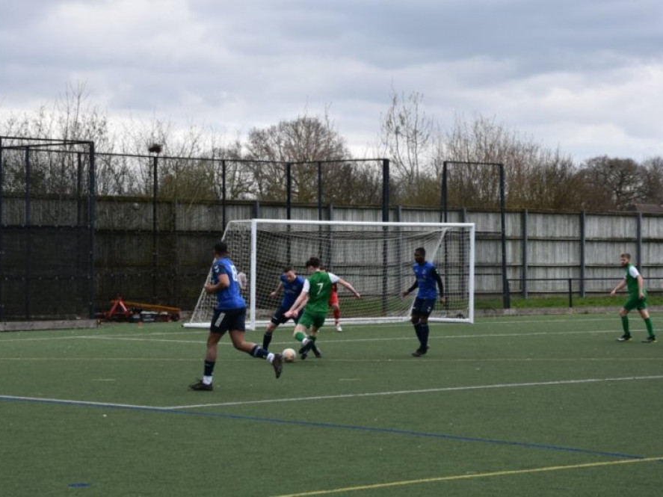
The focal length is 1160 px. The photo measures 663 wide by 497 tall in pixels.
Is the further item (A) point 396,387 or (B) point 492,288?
(B) point 492,288

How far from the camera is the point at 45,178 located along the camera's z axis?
99.7 feet

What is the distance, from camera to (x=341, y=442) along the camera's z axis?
10851 mm

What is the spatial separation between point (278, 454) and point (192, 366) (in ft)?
28.5

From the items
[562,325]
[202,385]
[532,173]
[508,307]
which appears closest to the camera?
[202,385]

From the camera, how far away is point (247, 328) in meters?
28.7

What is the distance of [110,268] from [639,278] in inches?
587

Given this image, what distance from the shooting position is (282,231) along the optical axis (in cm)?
3369

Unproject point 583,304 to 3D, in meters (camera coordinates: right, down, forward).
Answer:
(8.70, 1.94, 40.02)

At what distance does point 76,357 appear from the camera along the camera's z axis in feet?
67.2

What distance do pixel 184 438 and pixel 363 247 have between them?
23951 millimetres

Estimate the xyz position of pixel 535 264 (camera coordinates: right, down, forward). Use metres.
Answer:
(7.17, 0.55, 40.71)

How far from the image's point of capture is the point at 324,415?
1280cm

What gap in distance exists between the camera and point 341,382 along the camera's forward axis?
16406 millimetres

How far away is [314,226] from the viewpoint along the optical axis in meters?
34.5

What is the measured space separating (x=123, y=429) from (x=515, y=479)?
171 inches

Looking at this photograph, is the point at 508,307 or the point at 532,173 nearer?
the point at 508,307

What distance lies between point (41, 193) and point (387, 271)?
34.5 feet

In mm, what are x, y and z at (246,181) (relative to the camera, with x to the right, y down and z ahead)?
(-2591, -2023, 35221)

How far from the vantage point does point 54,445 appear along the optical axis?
1052cm

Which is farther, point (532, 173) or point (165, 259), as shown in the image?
point (532, 173)

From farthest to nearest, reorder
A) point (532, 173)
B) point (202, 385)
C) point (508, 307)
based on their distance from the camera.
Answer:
point (532, 173), point (508, 307), point (202, 385)

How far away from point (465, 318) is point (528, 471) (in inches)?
981
